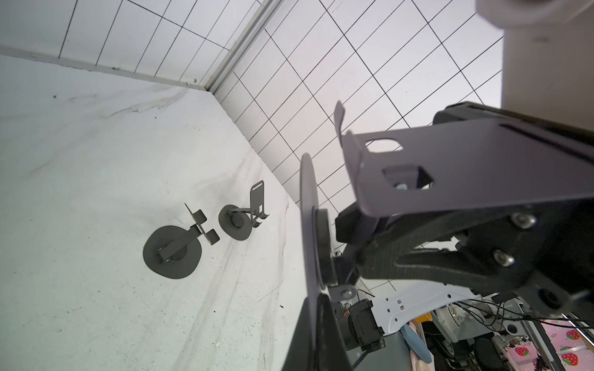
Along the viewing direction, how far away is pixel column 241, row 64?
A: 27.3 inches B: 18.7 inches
A: 27.3 inches
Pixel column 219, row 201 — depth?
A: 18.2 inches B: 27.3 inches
A: 18.2 inches
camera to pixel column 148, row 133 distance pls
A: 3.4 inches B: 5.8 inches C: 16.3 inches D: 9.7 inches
C: 16.3 inches
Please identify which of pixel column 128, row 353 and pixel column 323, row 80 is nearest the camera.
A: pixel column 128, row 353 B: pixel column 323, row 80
A: pixel column 128, row 353
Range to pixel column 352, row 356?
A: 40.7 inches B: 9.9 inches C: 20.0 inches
C: 20.0 inches
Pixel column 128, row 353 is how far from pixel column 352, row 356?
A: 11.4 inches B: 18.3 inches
B: 18.3 inches
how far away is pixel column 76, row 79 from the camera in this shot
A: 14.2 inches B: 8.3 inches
A: 14.2 inches
